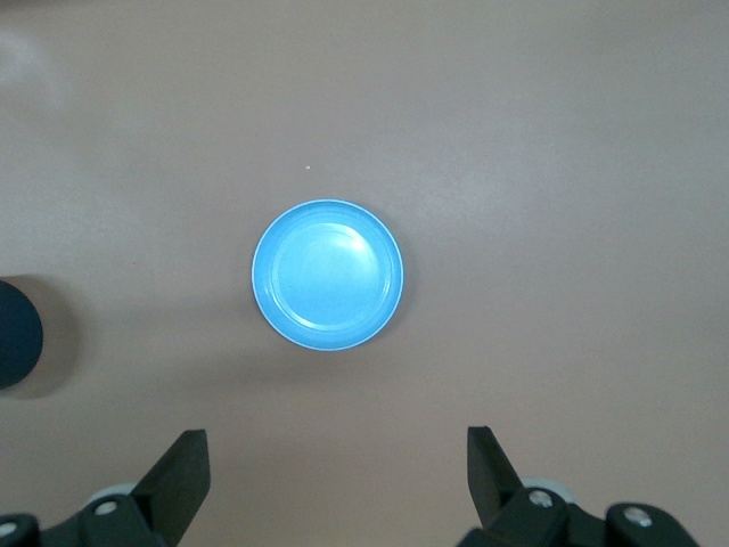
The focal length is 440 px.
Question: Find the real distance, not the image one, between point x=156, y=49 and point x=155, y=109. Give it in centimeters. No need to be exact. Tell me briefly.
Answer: Estimated: 8 cm.

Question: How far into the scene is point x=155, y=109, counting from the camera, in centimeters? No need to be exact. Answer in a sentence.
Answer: It's 58 cm away.

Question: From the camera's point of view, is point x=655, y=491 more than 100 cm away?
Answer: no

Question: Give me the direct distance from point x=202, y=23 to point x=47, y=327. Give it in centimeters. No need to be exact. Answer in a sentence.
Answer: The distance is about 47 cm.

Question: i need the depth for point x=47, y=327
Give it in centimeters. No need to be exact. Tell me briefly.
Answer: Close to 61 cm.

